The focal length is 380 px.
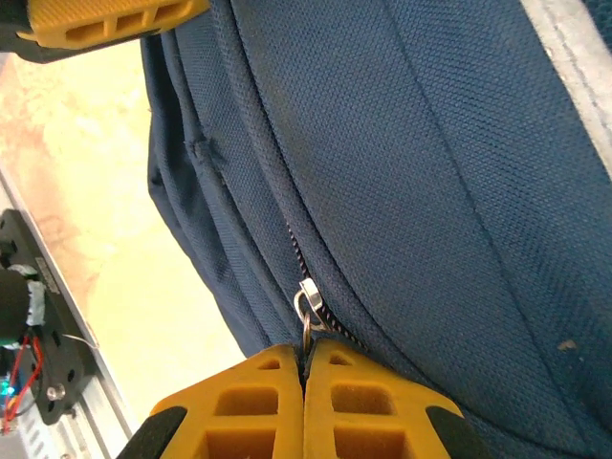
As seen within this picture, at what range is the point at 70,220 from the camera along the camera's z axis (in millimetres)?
321

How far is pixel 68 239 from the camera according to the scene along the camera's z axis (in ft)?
1.048

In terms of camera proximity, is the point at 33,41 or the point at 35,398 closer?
the point at 33,41

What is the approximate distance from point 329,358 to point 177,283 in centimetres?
18.9

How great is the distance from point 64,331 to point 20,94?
265 millimetres

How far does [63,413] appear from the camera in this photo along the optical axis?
293mm

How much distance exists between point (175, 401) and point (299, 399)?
0.022m

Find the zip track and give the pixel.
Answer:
(295, 247)

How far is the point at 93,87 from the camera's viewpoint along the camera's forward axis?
32.3cm

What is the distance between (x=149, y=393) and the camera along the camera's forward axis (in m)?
0.252

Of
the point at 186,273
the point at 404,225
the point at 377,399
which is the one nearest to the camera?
the point at 377,399

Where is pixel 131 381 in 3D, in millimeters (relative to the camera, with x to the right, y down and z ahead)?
(-121, 108, 262)

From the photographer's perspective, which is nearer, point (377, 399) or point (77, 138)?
point (377, 399)

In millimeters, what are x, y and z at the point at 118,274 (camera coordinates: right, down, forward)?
(-139, 36, 281)

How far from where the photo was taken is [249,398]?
0.072m

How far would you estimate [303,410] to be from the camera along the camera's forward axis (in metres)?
0.063

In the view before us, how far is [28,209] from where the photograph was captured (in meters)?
0.360

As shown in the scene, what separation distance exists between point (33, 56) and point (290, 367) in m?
0.099
